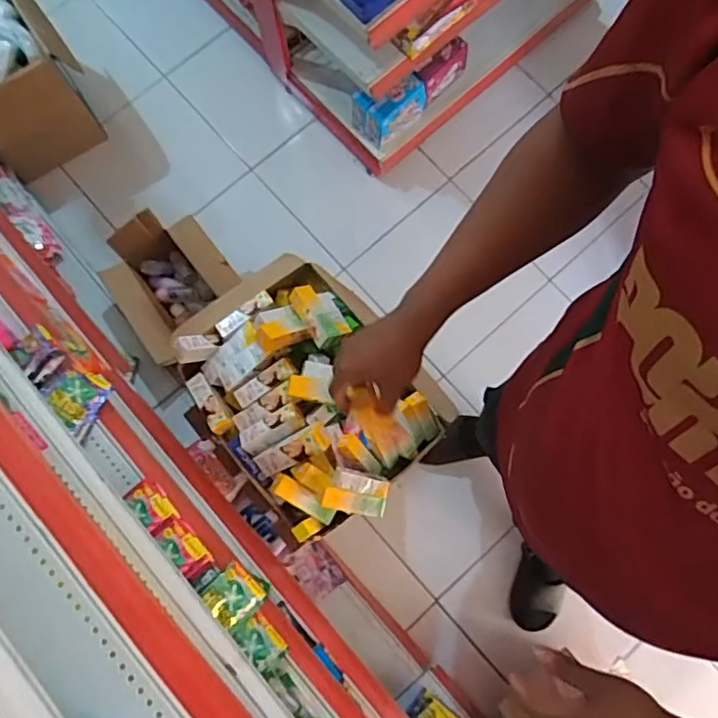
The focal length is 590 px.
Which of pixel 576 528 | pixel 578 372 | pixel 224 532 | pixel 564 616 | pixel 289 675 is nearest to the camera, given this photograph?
pixel 578 372

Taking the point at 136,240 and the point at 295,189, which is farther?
the point at 295,189

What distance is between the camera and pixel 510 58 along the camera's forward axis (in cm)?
161.9

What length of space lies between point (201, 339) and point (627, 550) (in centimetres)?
73.4

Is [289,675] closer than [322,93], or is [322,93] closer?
[289,675]

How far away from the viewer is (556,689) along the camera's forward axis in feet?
1.935

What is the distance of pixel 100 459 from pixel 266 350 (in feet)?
0.943

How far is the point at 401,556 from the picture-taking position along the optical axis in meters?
1.490

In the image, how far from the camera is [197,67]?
1.728m

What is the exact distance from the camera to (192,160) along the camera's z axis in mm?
1677

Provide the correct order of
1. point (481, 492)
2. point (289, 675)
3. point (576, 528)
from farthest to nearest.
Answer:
point (481, 492) > point (289, 675) > point (576, 528)

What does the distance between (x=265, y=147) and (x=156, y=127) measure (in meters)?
0.323

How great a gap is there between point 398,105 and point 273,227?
18.01 inches

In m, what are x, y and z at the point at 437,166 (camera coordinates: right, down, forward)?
(0.220, -0.540, 1.665)

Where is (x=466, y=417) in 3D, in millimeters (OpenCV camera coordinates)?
(273, 149, 1509)

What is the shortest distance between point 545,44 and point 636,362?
1.590 meters

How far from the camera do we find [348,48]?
1.282 m

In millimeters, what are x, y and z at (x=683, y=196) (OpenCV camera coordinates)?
(159, -79, 291)

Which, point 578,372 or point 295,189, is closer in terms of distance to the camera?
point 578,372

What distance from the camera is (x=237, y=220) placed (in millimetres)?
1643

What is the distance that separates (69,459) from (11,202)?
105.3 centimetres

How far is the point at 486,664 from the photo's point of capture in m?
1.384

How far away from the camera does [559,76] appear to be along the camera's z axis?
5.556 feet
